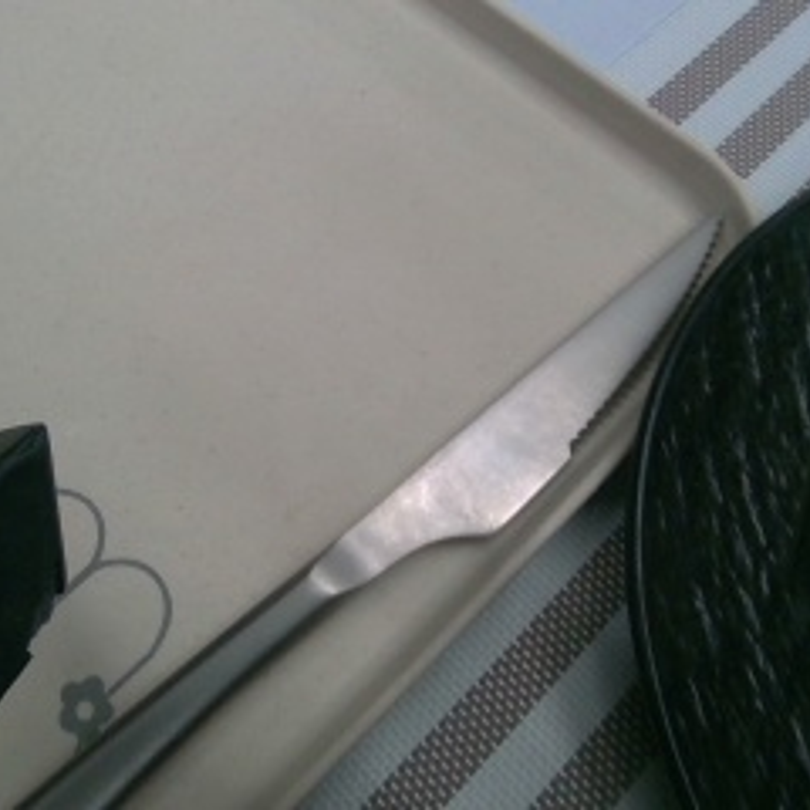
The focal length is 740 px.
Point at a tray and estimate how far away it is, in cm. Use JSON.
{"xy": [204, 231], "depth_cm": 18.5}
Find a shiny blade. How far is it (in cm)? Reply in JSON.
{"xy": [470, 487], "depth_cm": 15.8}
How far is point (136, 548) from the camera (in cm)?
15.7
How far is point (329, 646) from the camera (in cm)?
14.9
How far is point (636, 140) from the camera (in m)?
0.185
